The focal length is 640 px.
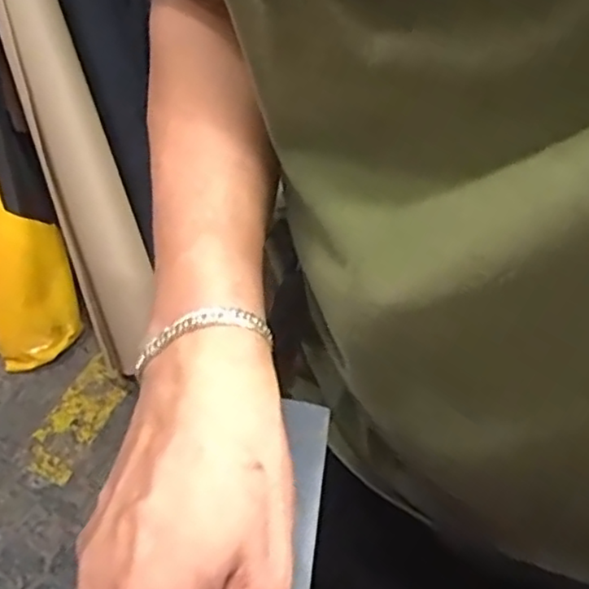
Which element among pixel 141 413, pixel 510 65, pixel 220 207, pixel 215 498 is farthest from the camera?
pixel 220 207

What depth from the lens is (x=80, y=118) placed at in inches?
58.80

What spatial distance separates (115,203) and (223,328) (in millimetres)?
1415

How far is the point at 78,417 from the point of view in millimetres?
1457

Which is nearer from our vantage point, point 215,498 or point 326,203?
point 215,498

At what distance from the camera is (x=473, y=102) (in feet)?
0.69

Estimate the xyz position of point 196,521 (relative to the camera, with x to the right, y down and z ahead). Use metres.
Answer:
(-0.034, 0.074, 0.226)

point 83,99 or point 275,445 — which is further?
point 83,99

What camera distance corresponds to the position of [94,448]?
4.527 ft

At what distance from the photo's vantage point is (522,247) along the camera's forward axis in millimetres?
210

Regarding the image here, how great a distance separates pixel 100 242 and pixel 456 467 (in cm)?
136.8

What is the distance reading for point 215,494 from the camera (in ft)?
0.76

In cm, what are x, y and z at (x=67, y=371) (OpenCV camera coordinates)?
(-56.6, 18.9, 157.6)

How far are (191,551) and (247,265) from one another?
11.3cm

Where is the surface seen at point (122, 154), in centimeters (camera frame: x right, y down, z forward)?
(-42.7, -34.7, 151.7)

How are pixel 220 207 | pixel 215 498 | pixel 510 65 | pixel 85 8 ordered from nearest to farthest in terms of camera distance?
pixel 510 65 → pixel 215 498 → pixel 220 207 → pixel 85 8

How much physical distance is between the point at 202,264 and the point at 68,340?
1.45 m

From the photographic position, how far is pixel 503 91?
0.20 metres

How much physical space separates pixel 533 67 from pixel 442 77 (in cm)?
2.7

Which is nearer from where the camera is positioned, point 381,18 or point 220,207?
point 381,18

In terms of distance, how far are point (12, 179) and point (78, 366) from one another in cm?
50.3

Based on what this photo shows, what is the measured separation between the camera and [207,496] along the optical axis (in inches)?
9.05

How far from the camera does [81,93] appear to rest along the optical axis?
1470 millimetres
